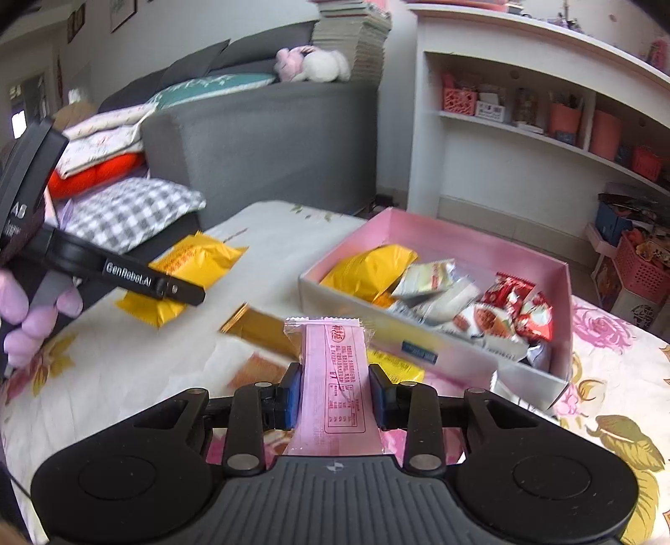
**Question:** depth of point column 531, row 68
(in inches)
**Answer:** 17.5 in

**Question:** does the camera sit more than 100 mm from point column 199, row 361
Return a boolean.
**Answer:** True

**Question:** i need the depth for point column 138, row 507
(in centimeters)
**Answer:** 3.6 cm

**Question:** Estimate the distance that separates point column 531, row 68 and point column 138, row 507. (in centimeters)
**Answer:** 81.9 cm

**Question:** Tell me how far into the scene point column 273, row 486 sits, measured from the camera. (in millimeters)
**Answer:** 49 mm

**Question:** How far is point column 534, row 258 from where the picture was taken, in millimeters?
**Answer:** 321 mm

